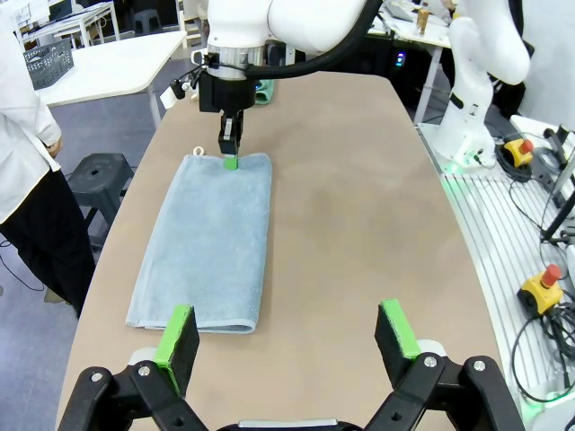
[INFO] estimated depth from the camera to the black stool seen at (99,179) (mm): 1274
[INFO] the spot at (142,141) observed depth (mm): 2145
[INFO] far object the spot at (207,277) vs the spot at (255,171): spot at (255,171)
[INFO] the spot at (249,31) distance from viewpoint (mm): 401
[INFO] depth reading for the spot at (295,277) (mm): 452
